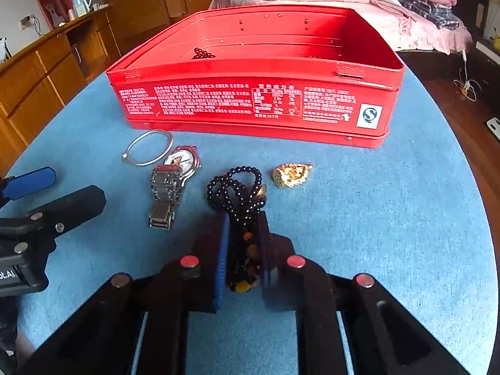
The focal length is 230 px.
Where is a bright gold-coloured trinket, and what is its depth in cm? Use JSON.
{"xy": [292, 175], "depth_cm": 14.6}
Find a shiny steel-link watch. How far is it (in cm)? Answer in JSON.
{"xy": [171, 185], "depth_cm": 13.9}
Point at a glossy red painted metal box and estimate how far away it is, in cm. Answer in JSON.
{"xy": [261, 99], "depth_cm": 15.3}
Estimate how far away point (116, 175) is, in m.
0.175
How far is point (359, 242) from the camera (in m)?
0.112
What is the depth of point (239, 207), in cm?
13.1
